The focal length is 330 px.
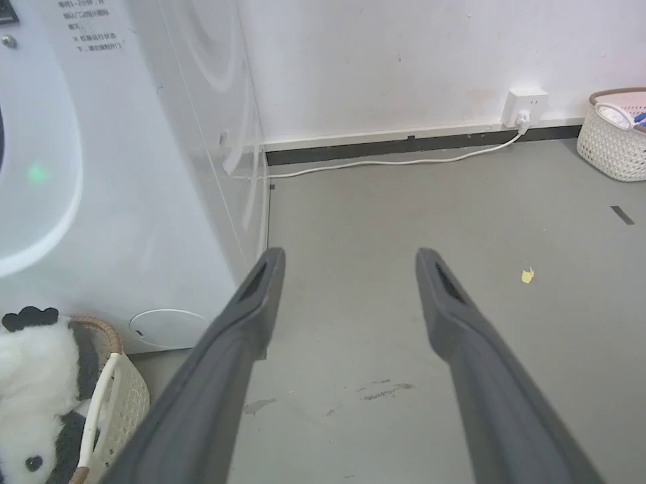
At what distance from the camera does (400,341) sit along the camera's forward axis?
21.53 inches

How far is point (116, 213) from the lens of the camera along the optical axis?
0.323m

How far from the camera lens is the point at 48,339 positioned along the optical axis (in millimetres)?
375

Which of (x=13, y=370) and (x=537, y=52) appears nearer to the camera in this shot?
(x=13, y=370)

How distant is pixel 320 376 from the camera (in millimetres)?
516

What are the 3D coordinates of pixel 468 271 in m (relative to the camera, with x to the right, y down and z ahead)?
(0.283, 0.057, 0.630)

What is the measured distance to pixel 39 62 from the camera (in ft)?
0.794

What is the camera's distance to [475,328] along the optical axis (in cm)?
7.8

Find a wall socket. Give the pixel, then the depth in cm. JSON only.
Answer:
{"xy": [525, 103], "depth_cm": 82.0}

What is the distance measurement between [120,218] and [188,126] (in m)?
0.116

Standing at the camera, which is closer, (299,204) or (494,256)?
(494,256)

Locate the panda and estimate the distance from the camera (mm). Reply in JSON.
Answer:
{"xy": [12, 376], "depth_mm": 346}

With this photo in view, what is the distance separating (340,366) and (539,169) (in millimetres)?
743

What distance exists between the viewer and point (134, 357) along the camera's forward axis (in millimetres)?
545

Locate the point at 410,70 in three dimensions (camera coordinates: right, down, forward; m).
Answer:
(0.207, -0.409, 0.767)

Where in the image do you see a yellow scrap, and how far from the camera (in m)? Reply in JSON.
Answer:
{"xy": [526, 274], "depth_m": 0.616}

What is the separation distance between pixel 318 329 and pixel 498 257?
1.280ft

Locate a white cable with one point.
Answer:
(396, 163)

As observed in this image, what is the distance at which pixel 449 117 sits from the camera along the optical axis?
856mm

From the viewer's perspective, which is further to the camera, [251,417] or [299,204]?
[299,204]

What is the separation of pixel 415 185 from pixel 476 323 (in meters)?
0.785
